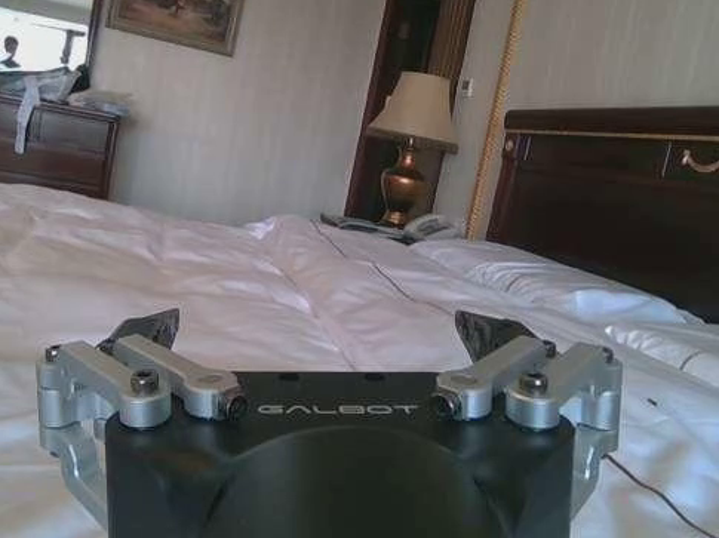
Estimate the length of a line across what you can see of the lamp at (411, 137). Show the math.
Physical size ≈ 61.0 cm
Opposite edges: (405, 71), (417, 201)
Size in the image = sqrt((417 - 405)^2 + (201 - 71)^2) = 131 px
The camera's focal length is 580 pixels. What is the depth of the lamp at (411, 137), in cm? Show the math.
Depth = focal length * physical size / size in the image = 580 * 61.0 / 131 = 270.1 cm
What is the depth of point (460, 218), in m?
2.651
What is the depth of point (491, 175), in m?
2.481
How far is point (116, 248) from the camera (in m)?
1.255
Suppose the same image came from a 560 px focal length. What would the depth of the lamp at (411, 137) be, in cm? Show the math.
Depth = focal length * physical size / size in the image = 560 * 61.0 / 131 = 260.8 cm
